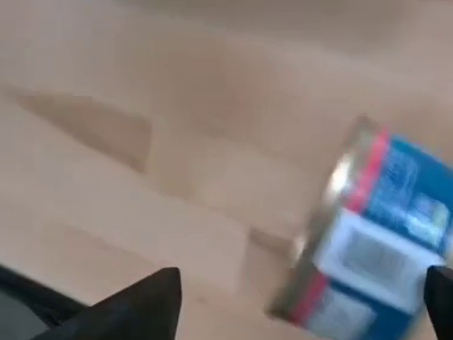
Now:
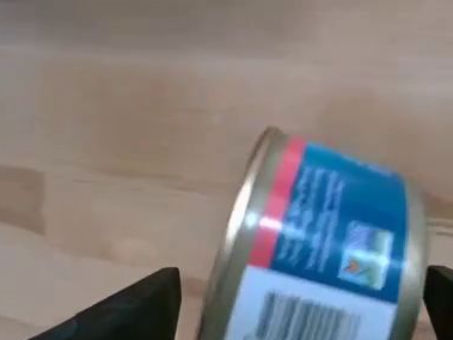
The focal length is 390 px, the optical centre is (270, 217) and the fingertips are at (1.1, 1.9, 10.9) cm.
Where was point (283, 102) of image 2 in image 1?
[368, 98]
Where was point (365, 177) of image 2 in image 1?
[434, 167]
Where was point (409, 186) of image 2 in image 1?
out of view
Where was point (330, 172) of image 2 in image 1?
[410, 159]
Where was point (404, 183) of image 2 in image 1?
out of view
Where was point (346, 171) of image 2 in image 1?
[421, 161]
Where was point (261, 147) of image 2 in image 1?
[357, 130]
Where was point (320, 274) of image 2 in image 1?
[396, 228]
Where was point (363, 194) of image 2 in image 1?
[432, 180]
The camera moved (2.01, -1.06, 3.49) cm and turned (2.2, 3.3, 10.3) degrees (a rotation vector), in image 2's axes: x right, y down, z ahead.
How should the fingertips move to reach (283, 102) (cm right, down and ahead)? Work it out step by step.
In image 1: (368, 98)
Lens distortion: small
With the camera's turn undone = (368, 98) rotated by (-2.2, -3.3, -10.3) degrees = (323, 102)
Disparity in x = 323 - 283 = 40 px
Pixels from centre = 323 - 270 = 53 px
Depth = (focal length · move right - pixels from centre · move ahead) / disparity = (390 · 2.01 - 53 · 3.49) / 40 = (783.9 - 184.97) / 40 = 598.93 / 40 = 15.0 cm
Right of the camera = (x - centre x) · depth / focal length = (283 - 270) · 15.0 / 390 = 0.5 cm
Down from the camera = (y - centre y) · depth / focal length = (102 - 217) · 15.0 / 390 = -4.4 cm
From the fingertips = (right, down, depth) - fingertips = (0.5, -4.4, 15.0) - (1.1, 1.9, 10.9) = (-0.6, -6.3, 4.1) cm
Between the fingers? no
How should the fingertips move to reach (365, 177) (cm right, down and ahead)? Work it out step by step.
In image 1: (434, 167)
Lens distortion: small
With the camera's turn undone = (434, 167) rotated by (-2.2, -3.3, -10.3) degrees = (398, 157)
Disparity in x = 398 - 365 = 33 px
Pixels from centre = 398 - 270 = 128 px
Depth = (focal length · move right - pixels from centre · move ahead) / disparity = (390 · 2.01 - 128 · 3.49) / 33 = (783.9 - 446.72) / 33 = 337.18 / 33 = 10.2 cm
Right of the camera = (x - centre x) · depth / focal length = (365 - 270) · 10.2 / 390 = 2.5 cm
Down from the camera = (y - centre y) · depth / focal length = (177 - 217) · 10.2 / 390 = -1.0 cm
From the fingertips = (right, down, depth) - fingertips = (2.5, -1.0, 10.2) - (1.1, 1.9, 10.9) = (1.4, -2.9, -0.7) cm
Between the fingers? no
